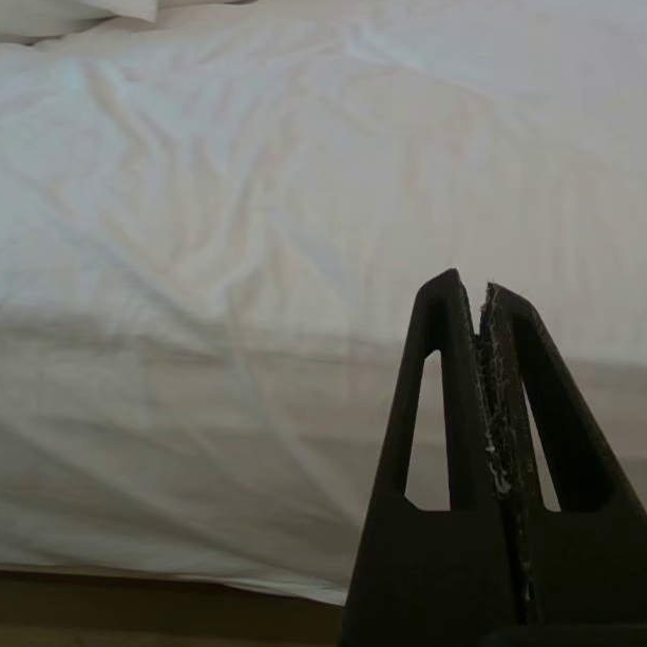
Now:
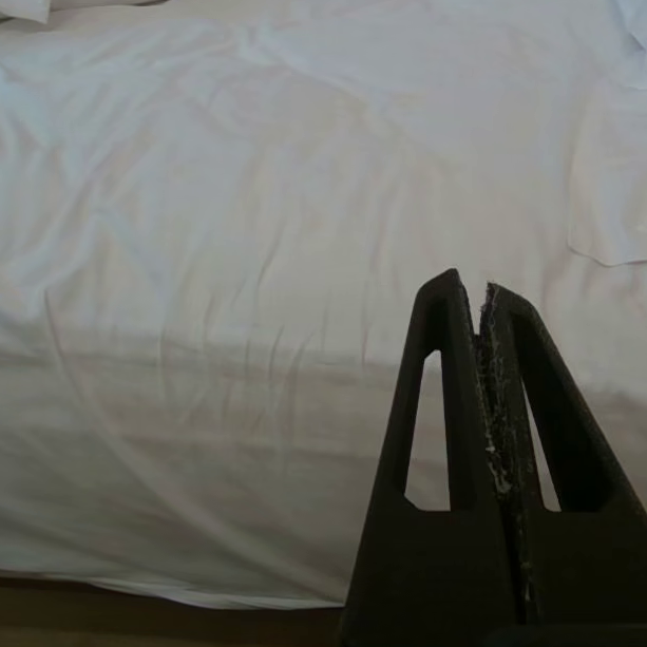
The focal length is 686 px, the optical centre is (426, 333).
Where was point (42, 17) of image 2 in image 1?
[151, 16]
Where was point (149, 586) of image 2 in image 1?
[288, 586]
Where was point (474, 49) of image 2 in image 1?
[586, 47]
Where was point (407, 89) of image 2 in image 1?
[534, 87]
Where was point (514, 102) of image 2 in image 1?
out of view
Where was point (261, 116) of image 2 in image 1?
[398, 114]
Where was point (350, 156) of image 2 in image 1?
[503, 154]
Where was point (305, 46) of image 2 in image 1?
[415, 45]
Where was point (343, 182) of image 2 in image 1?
[504, 179]
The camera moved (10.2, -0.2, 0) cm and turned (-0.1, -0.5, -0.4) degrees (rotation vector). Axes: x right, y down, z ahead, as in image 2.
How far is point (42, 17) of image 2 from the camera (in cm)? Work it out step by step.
Match in image 1: (151, 16)
Lens distortion: small
Corrected for the turn = (151, 16) rotated by (0.1, 0.5, 0.4) degrees = (160, 14)
Shift in x = 160 - 42 = 118 px
Pixels from centre = 160 - 426 = -266 px
Depth = (focal length · move right - pixels from centre · move ahead) / shift = (686 · 10.2 - (-266) · 0) / 118 = (6997.2 - 0) / 118 = 6997.2 / 118 = 59.3 cm
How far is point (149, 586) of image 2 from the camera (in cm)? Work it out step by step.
Match in image 1: (288, 586)
Lens distortion: small
Corrected for the turn = (288, 586) rotated by (0.1, 0.5, 0.4) degrees = (293, 583)
Shift in x = 293 - 149 = 144 px
Pixels from centre = 293 - 426 = -133 px
Depth = (focal length · move right - pixels from centre · move ahead) / shift = (686 · 10.2 - (-133) · 0) / 144 = (6997.2 - 0) / 144 = 6997.2 / 144 = 48.6 cm
